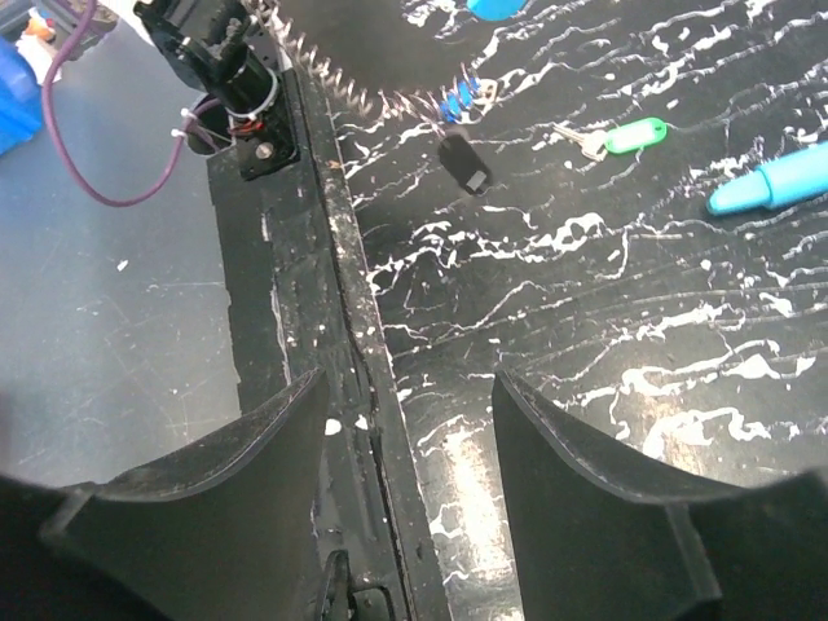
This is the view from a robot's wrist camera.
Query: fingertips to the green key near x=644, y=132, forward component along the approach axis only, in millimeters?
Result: Approx. 299 millimeters
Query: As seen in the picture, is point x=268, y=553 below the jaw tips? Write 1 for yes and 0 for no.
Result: 1
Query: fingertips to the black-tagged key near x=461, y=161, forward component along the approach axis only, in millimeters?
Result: Approx. 328 millimeters
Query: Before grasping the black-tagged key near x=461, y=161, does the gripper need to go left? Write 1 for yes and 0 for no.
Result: 0
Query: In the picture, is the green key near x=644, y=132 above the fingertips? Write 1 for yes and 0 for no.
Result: 1
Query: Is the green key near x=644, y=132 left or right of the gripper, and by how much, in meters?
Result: 0.189 meters right
